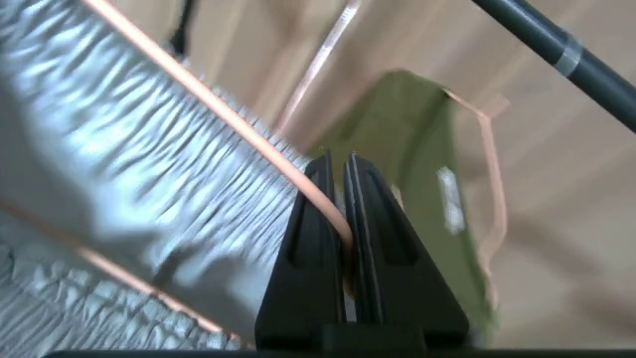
Question: Estimate how far from the lens pixel column 256, row 97 is. Measure in inches. Number only.
Answer: 26.4

Question: How much more remote from the camera is pixel column 533, row 219 than pixel column 563, row 88 (inches)? Number only.
Answer: 4.2

Question: Distance, pixel column 256, row 97 to pixel column 523, row 188 (inches)? Number only.
Answer: 20.1

Question: Please give distance of pixel column 503, row 299 from pixel column 264, row 104. Measure in inches. Number only.
Answer: 24.0

Question: Guess how far pixel column 264, row 104 is from the lens. Measure in inches. Number only.
Answer: 26.4

Question: How far does pixel column 523, row 188 lie from the point of view of this shot (inches)? Number only.
Answer: 19.6

Question: So how far away from us is pixel column 503, row 299 in this picture (inches)? Number only.
Answer: 24.3

Question: Say whether pixel column 524, row 323 is located less than 13 in from the camera that shot this.
Answer: no

